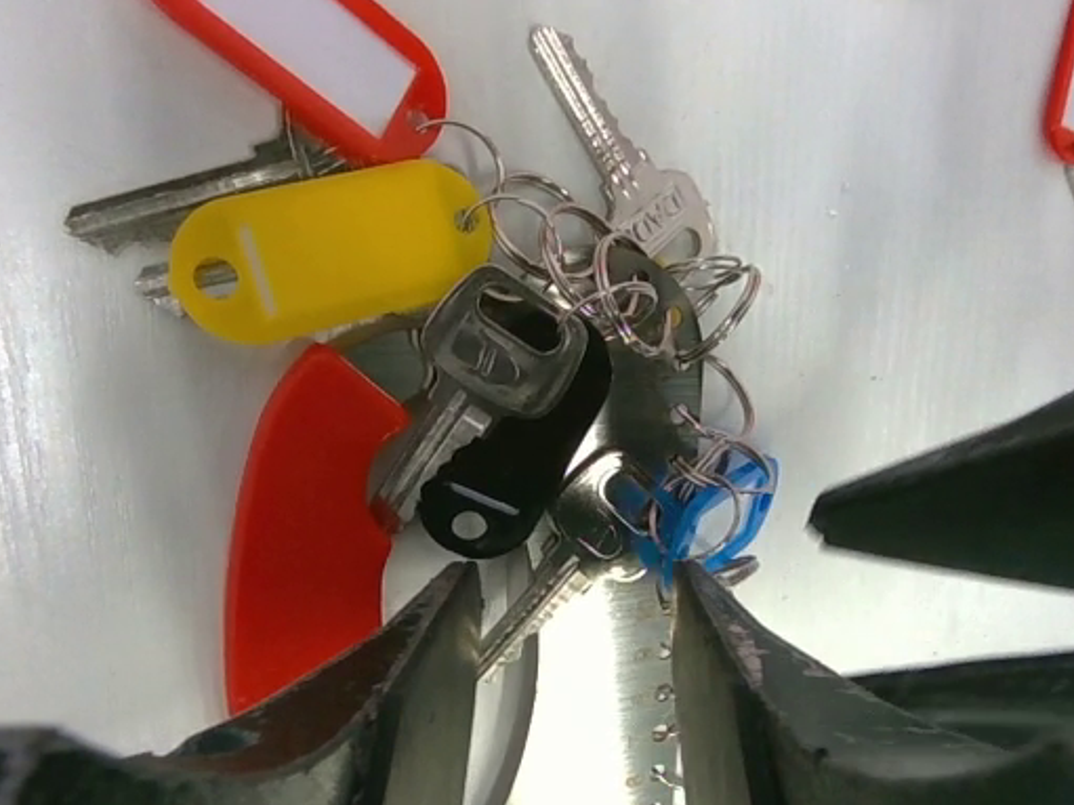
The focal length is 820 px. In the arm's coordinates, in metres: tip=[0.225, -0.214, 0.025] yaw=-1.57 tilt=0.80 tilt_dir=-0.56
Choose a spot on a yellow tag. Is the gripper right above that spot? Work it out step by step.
Yellow tag: pixel (358, 244)
Where the gripper would land: (565, 575)
Error right in the image ≈ -0.034 m
Error up in the image ≈ 0.058 m
Image right, in the arm's axes = (cos(yaw), sin(yaw)) = (cos(-1.57), sin(-1.57)) = (0.001, -1.000)
Image up, in the arm's axes = (-sin(yaw), cos(yaw)) = (1.000, 0.001)
Move = error right × image right + error up × image up = -0.034 × (0.001, -1.000) + 0.058 × (1.000, 0.001) = (0.058, 0.034) m
Goal = tip + move = (0.225, -0.214) + (0.058, 0.034) = (0.283, -0.180) m
Distance to move = √(0.058² + 0.034²) = 0.067 m
Lined up (within 0.02 m)? 0.067 ≥ 0.02, so no
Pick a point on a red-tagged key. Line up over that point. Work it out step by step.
Red-tagged key: pixel (307, 34)
Where the gripper would land: (565, 575)
Error right in the image ≈ -0.038 m
Error up in the image ≈ 0.088 m
Image right, in the arm's axes = (cos(yaw), sin(yaw)) = (cos(-1.57), sin(-1.57)) = (0.001, -1.000)
Image up, in the arm's axes = (-sin(yaw), cos(yaw)) = (1.000, 0.001)
Move = error right × image right + error up × image up = -0.038 × (0.001, -1.000) + 0.088 × (1.000, 0.001) = (0.088, 0.038) m
Goal = tip + move = (0.225, -0.214) + (0.088, 0.038) = (0.313, -0.176) m
Distance to move = √(0.088² + 0.038²) = 0.096 m
Lined up to begin with (within 0.02 m)? 0.096 ≥ 0.02, so no
